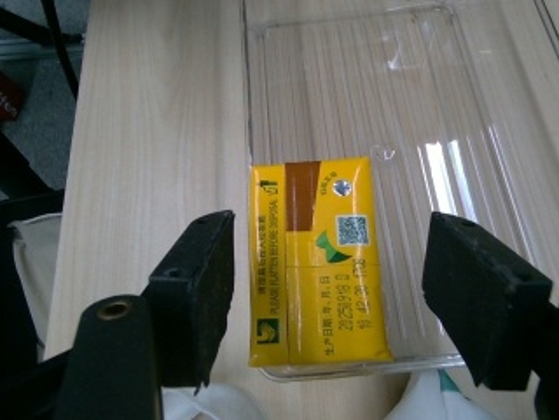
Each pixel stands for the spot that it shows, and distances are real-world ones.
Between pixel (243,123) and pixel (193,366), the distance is 219mm.
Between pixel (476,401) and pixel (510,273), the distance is 162mm.
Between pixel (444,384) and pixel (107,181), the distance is 237mm.
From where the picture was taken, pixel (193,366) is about 71mm away.
